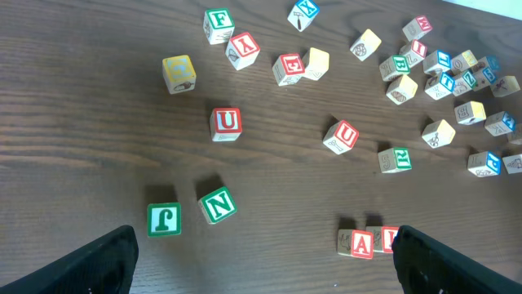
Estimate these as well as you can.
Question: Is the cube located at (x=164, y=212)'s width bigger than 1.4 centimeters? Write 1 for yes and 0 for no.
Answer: 1

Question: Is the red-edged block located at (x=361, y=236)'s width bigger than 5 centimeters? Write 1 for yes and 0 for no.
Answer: 0

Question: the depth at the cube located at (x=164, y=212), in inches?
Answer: Around 10 inches

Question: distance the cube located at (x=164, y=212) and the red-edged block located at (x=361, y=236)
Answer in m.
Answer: Around 0.22 meters

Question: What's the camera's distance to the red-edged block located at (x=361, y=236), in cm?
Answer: Around 31 centimeters

